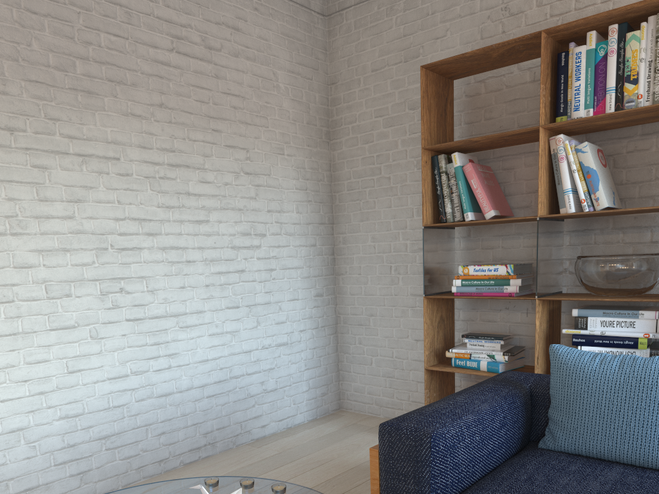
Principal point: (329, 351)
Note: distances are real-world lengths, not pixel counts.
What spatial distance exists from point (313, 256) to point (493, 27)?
1.76 m

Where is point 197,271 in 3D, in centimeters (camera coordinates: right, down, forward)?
(-77, -46, 326)

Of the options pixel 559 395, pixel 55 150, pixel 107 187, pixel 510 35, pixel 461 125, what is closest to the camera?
pixel 559 395

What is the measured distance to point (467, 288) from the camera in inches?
123

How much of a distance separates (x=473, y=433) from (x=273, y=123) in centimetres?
259

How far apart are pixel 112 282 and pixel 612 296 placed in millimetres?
2490

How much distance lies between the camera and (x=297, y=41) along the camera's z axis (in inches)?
146

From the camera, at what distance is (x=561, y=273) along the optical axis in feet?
10.0

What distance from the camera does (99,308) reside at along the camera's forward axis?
2.83 metres

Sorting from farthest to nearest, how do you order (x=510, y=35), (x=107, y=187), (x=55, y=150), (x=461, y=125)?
1. (x=461, y=125)
2. (x=510, y=35)
3. (x=107, y=187)
4. (x=55, y=150)

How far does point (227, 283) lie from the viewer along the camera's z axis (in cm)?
343

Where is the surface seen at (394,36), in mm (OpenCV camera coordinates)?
(413, -2012, 3587)

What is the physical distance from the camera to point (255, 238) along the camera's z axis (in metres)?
3.57

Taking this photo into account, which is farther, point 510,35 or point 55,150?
point 510,35

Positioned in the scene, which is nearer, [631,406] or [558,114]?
[631,406]

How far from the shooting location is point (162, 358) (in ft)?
10.3

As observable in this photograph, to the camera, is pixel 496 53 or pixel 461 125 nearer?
pixel 496 53

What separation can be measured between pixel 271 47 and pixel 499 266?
202cm

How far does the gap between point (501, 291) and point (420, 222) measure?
0.89 metres

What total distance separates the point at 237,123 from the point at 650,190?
2.31m

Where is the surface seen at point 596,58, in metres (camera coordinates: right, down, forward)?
(1.22, -1.34, 2.57)

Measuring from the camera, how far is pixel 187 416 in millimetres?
3283

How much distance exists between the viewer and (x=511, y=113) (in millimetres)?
3177
